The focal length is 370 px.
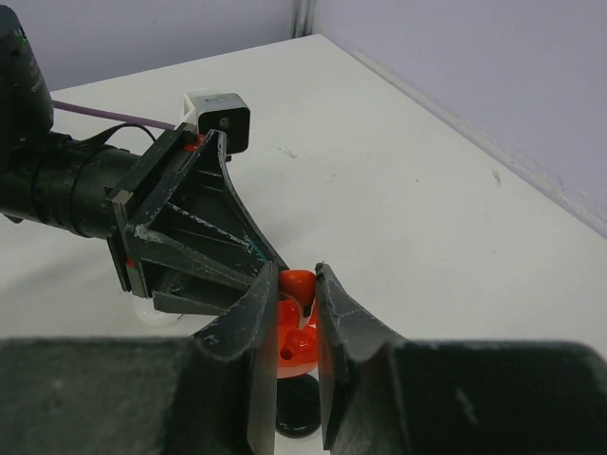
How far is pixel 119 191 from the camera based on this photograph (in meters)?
0.18

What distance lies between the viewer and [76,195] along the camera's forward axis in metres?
0.20

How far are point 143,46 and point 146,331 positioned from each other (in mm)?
482

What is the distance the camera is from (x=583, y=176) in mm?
468

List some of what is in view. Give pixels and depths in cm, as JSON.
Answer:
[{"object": "red earbud", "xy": [297, 284], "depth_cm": 14.3}]

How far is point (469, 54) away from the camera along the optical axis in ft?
1.70

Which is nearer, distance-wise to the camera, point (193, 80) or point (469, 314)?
point (469, 314)

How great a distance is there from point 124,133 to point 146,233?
1.179 ft

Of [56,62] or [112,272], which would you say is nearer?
[112,272]

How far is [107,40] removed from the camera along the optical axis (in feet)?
1.81

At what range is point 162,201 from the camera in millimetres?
185

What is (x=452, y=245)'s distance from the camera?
17.00 inches

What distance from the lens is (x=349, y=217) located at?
0.44 metres

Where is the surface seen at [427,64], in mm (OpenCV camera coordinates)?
(195, -258, 578)

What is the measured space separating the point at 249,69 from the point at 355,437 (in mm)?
634

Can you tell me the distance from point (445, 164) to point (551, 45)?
0.593ft

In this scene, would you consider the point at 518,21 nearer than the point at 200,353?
No

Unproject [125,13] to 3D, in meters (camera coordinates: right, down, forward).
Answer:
(-0.263, -0.318, 0.542)
